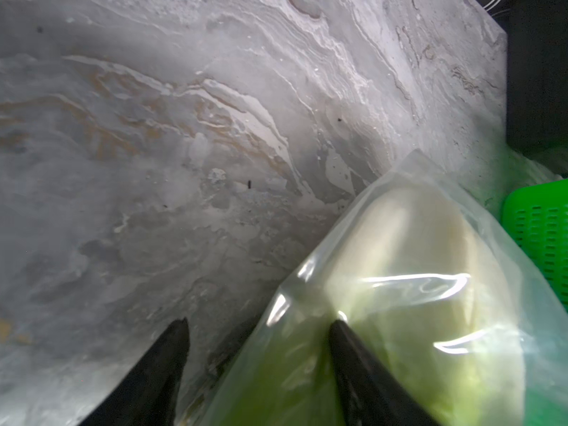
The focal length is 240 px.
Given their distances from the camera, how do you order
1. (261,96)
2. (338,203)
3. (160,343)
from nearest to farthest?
(160,343) → (261,96) → (338,203)

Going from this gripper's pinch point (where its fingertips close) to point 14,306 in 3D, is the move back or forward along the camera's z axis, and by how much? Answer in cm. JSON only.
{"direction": "back", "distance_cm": 1.8}

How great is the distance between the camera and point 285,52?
0.142 m

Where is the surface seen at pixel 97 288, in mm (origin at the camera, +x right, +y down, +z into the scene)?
(-78, 30, 93)

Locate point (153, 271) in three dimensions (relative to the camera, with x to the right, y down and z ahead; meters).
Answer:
(-0.060, 0.025, 0.105)

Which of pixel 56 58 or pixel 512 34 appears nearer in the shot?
pixel 56 58

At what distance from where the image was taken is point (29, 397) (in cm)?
8.2

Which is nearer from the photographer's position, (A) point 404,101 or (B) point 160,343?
(B) point 160,343

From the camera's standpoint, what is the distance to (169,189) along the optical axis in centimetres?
10.8

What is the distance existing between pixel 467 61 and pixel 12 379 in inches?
15.84

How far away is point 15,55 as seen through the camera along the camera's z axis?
0.076m

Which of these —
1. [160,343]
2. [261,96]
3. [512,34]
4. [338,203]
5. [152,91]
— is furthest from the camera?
[512,34]

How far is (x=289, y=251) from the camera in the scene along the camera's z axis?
14.6 cm

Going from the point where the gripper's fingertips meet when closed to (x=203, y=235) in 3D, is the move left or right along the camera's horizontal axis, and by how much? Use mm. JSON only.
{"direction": "left", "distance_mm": 31}

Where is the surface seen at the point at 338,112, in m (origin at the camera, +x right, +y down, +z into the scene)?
(0.037, -0.066, 0.166)

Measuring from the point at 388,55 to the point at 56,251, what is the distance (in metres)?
0.243

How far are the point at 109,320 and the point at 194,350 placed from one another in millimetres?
41

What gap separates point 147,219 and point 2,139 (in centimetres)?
5.6

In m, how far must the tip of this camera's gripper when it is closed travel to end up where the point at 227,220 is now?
0.054

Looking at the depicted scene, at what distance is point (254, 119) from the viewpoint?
0.131 metres

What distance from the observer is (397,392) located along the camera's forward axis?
6.9 cm

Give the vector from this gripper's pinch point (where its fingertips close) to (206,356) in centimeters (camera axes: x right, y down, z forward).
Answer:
(-2.9, 2.1, 2.2)

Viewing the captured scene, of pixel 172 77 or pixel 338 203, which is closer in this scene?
pixel 172 77

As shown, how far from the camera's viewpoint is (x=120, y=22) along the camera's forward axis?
0.311 feet

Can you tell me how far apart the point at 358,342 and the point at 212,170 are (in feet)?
0.307

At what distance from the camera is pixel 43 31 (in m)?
0.081

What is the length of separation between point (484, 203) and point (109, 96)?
1.142 feet
